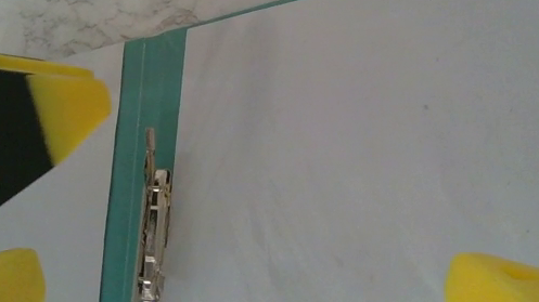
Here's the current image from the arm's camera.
In the picture, is moving to the metal clip from the centre a move towards or away from the left edge?
towards
Does a band rising from the image's bottom edge touch the teal strip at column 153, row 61 before it touches the metal clip?
no
From the camera's perspective, if the gripper moves sideways to knock the teal strip aside, is the gripper side farthest from the teal strip its left or right?
right
If an object at the centre and the teal strip were listed from right to left, would the teal strip be listed before or after the centre object?
after
